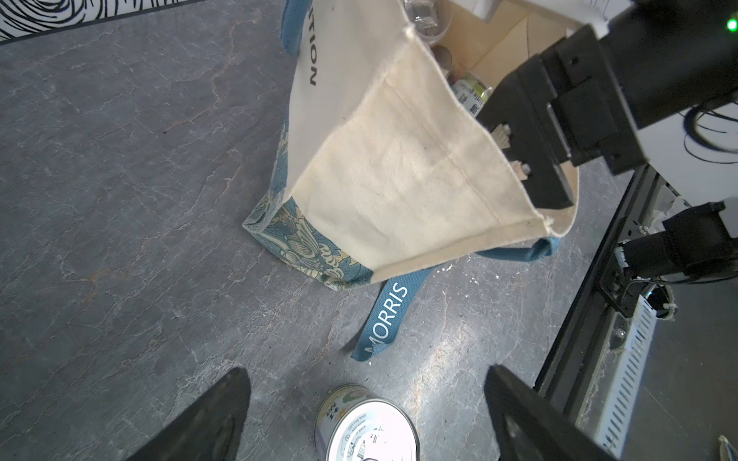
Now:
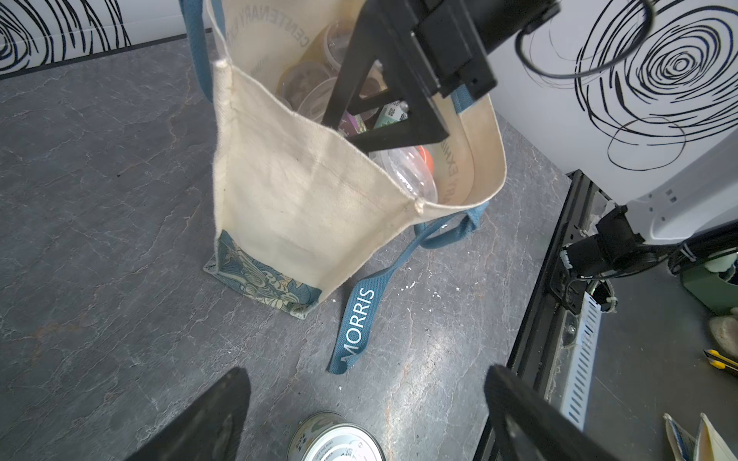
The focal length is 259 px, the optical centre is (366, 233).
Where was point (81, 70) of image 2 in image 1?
[131, 25]
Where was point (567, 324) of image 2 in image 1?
[616, 326]
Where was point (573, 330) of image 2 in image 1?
[623, 334]
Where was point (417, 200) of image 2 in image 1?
moved
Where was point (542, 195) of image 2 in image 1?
[598, 185]
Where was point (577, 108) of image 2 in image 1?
hidden
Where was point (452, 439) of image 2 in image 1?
[481, 429]
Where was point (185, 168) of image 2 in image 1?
[227, 129]
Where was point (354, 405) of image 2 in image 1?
[383, 381]
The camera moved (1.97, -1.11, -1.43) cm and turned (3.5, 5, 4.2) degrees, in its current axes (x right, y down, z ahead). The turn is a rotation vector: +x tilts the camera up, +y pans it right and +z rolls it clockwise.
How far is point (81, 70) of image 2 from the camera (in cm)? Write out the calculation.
In image 1: (131, 25)
Lens distortion: small, but non-square pixels can throw off triangulation
Estimated depth ≈ 34.7 cm
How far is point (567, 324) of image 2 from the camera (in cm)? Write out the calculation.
In image 1: (616, 326)
Lens distortion: small
With the camera's turn undone = (616, 326) rotated by (-3.5, -5, -4.2) degrees = (586, 319)
Shift in x = 586 - 567 = 19 px
Pixels from centre = 586 - 366 = 220 px
Depth = (focal length · move right - pixels from centre · move ahead) / shift = (259 · 1.97 - 220 · (-1.43)) / 19 = (510.23 - (-314.6)) / 19 = 824.83 / 19 = 43.4 cm
